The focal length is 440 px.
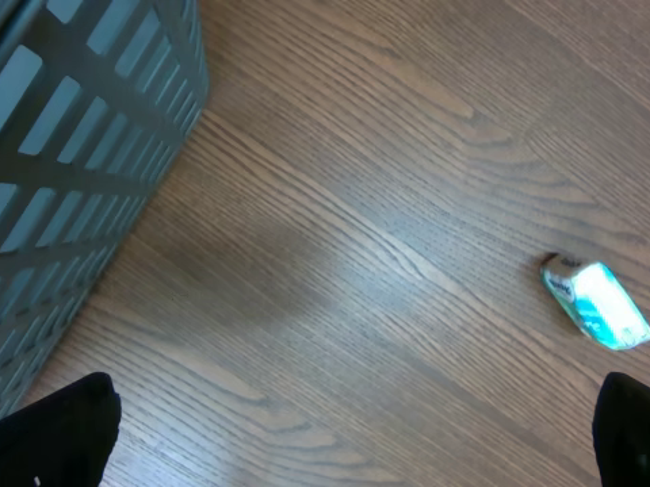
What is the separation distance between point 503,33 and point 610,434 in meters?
0.349

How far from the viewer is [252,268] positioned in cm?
34.4

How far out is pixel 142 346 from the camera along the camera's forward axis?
1.119ft

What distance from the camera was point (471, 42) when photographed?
35.1 centimetres

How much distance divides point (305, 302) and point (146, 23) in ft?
0.769

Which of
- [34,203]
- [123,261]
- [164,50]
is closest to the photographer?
[34,203]

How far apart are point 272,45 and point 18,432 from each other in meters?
0.327

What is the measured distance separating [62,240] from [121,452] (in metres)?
0.222

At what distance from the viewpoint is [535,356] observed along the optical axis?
362mm

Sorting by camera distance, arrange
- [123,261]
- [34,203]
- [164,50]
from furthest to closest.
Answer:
[123,261] > [164,50] > [34,203]

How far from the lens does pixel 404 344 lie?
35.4 cm

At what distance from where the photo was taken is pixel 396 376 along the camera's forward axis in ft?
1.163

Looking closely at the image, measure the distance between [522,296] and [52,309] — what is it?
1.102ft

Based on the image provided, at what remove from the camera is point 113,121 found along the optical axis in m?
0.173

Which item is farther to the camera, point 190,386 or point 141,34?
point 190,386

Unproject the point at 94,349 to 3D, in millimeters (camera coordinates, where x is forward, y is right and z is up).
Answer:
(339, -177, -82)

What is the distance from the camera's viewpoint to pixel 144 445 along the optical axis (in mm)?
344

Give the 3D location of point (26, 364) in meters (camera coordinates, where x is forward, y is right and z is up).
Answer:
(0.268, -0.181, -0.073)

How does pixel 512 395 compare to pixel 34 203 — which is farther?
pixel 512 395

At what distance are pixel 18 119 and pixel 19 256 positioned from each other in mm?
71

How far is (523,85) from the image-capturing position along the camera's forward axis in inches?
13.97

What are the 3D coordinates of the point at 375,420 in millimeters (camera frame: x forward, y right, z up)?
(355, 41, -143)
